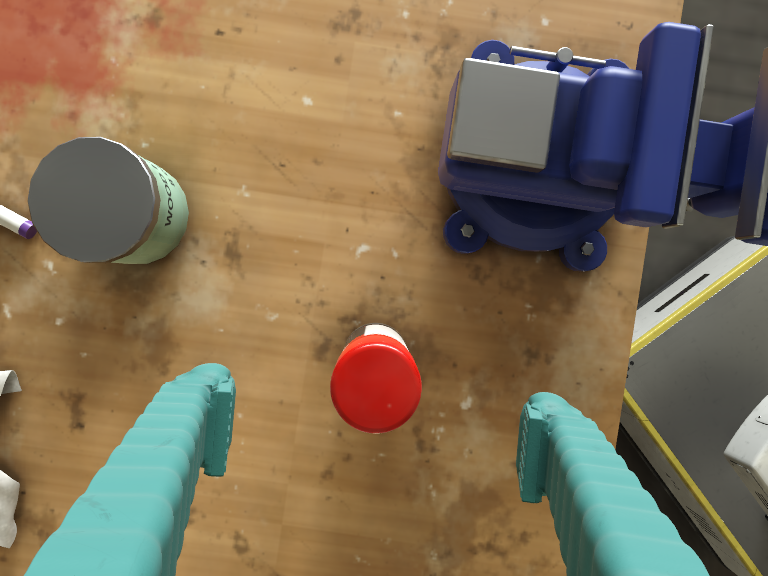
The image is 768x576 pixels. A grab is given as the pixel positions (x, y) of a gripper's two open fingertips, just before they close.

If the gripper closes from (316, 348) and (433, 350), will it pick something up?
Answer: Yes

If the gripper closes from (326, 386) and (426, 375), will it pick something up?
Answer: Yes

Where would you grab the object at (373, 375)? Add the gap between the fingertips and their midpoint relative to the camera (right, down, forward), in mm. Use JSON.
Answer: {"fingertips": [[319, 382], [432, 380]], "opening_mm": 84, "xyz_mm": [-6, 69, 440]}

